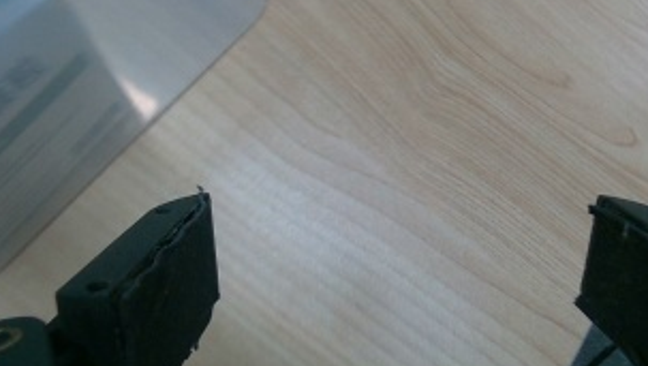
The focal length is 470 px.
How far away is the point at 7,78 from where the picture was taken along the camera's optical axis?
105 millimetres

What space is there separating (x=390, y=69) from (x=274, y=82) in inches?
1.92

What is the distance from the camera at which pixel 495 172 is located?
0.625 feet

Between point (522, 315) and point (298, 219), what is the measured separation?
0.316 feet

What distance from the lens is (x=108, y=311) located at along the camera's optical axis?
6.4cm

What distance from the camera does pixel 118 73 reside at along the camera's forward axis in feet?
0.449

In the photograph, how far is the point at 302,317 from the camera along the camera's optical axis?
0.545 feet

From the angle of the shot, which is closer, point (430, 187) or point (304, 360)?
point (304, 360)

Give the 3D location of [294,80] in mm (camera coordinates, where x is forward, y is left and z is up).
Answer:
(187, 11, 41)

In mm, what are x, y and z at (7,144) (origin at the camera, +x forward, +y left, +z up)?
(120, 77, 9)

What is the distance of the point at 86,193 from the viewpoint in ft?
0.543

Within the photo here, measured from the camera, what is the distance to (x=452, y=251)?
180mm

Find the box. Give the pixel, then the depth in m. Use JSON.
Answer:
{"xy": [43, 69], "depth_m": 0.112}

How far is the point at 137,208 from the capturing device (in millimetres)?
168

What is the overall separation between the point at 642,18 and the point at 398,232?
174 millimetres

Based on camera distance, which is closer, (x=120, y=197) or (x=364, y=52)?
(x=120, y=197)
